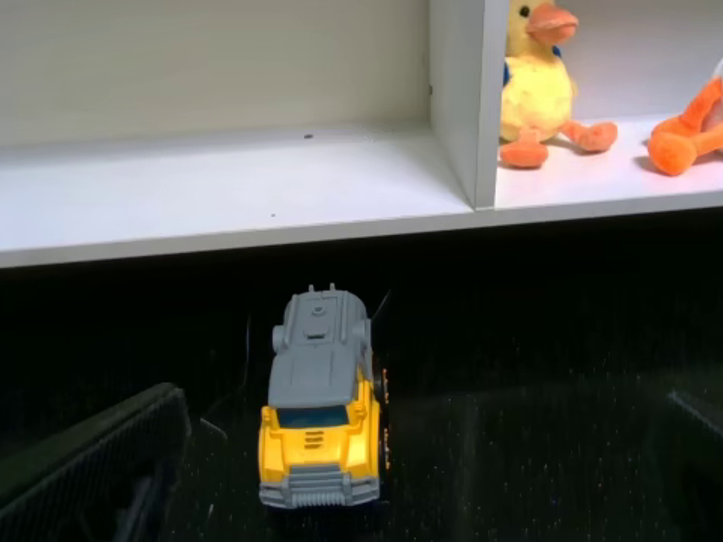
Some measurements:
How far away from the viewer does the divider wall sit? I need it in cm. A rough figure will do. -> Roughly 29cm from the viewpoint.
depth from camera for the spot at 300,440
I need it in cm. A rough figure will do. -> Its depth is about 22cm.
At which pixel can you see a yellow duck plush, and how far away, in cm? -> 544,82, 35cm
